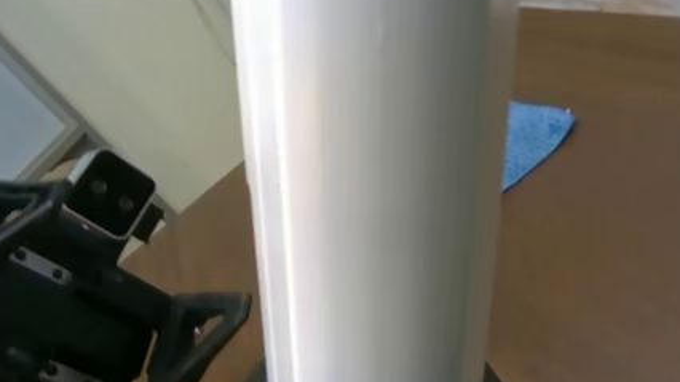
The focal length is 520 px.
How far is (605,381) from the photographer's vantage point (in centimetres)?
9.2

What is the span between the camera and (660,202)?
413 mm

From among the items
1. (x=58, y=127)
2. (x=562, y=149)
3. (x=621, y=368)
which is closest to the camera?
(x=621, y=368)

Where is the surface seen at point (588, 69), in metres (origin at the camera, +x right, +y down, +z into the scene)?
(0.286, -0.140, 0.583)

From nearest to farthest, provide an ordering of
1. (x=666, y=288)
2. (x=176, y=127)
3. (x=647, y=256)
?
(x=666, y=288) → (x=647, y=256) → (x=176, y=127)

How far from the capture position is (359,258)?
0.172 feet

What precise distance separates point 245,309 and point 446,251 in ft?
0.802

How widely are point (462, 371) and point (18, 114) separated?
5.079 feet

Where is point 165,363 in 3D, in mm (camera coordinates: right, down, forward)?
(-90, 89, 276)

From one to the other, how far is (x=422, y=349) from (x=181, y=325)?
25.5 cm

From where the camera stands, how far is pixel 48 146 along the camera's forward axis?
1.404m

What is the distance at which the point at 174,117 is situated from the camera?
5.060 feet

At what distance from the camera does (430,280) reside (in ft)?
0.178

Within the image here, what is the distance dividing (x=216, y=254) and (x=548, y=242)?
1.535 ft

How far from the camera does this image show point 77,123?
1.424 meters

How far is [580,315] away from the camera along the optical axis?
1.264 feet

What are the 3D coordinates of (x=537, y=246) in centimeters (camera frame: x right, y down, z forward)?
(17.3, 4.9, 45.0)

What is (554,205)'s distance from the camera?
47.3 centimetres

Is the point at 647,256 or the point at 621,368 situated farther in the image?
the point at 647,256

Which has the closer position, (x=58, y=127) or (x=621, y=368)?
(x=621, y=368)

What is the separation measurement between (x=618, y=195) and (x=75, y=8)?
137.5cm

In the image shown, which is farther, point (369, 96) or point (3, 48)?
point (3, 48)

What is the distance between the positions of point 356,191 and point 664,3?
0.668 meters
